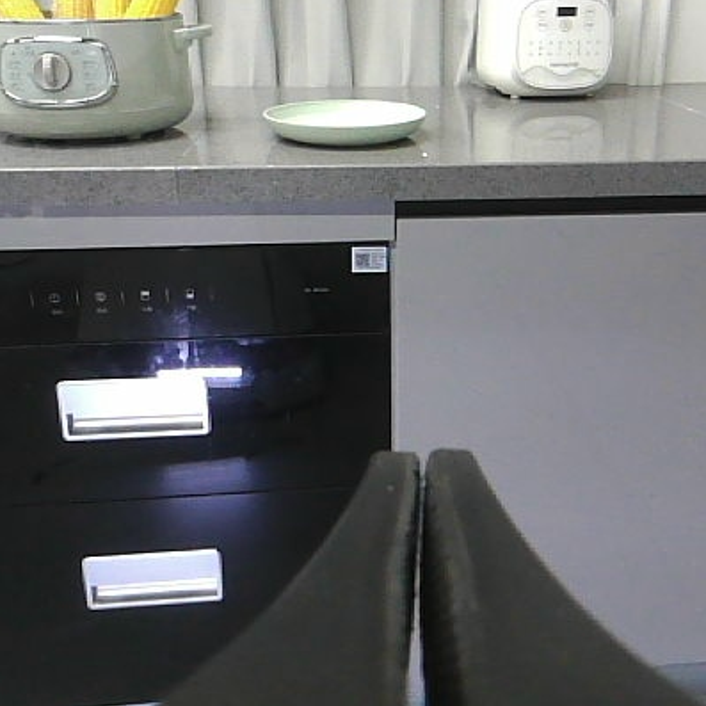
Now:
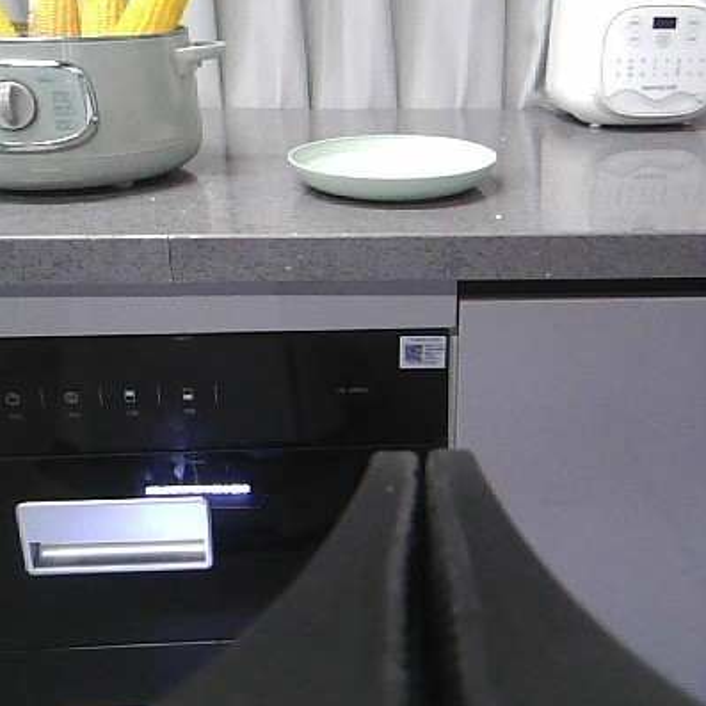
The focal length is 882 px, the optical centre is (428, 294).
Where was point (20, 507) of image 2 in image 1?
[59, 385]
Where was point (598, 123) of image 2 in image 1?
[517, 95]
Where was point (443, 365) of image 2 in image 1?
[385, 269]
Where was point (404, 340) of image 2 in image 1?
[355, 250]
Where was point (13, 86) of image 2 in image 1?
[53, 56]
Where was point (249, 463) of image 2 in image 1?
[238, 349]
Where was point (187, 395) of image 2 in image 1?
[189, 294]
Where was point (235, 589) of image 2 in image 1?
[228, 451]
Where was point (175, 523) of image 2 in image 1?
[180, 398]
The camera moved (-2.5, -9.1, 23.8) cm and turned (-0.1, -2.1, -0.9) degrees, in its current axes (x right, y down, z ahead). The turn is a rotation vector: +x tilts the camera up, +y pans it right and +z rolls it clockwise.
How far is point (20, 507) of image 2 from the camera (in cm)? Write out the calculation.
Same point in image 1: (59, 385)
Lens distortion: small
Corrected for the turn = (59, 385) rotated by (0.1, 2.1, 0.9) degrees = (95, 377)
Disparity in y = 377 − 507 = -130 px
Pixels from centre = 377 − 294 = 83 px
Depth = (focal length × move down − pixels from centre × move ahead) / disparity = (882 × (-9.1) − 83 × 23.8) / (-130) = (-8026.2 − 1975.4) / (-130) = -10001.6 / (-130) = 76.9 cm
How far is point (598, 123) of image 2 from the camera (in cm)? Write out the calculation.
Same point in image 1: (517, 95)
Lens distortion: small
Corrected for the turn = (517, 95) rotated by (0.1, 2.1, 0.9) degrees = (553, 94)
Disparity in x = 553 − 598 = -45 px
Pixels from centre = 553 − 428 = 125 px
Depth = (focal length × move right − pixels from centre × move ahead) / disparity = (882 × (-2.5) − 125 × 23.8) / (-45) = (-2205 − 2975) / (-45) = -5180 / (-45) = 115.1 cm
